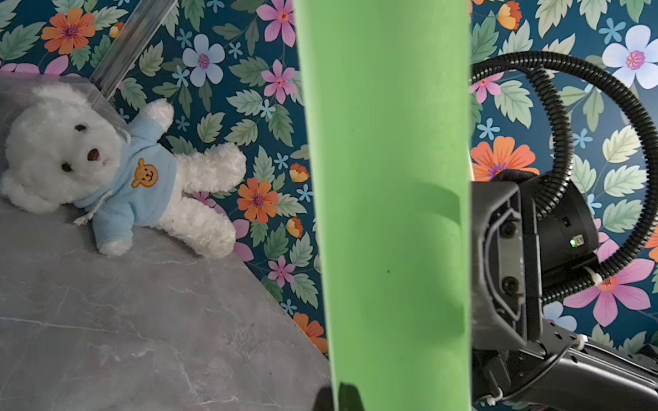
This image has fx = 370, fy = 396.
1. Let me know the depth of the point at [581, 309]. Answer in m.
roughly 0.631 meters
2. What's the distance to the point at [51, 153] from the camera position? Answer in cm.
roughly 44.8 centimeters
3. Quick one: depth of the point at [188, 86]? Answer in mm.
roughly 735 millimeters
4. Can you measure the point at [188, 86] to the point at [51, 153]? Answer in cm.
roughly 33.2 centimeters
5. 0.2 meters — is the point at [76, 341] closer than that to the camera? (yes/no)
no
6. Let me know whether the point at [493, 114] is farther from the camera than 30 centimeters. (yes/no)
yes
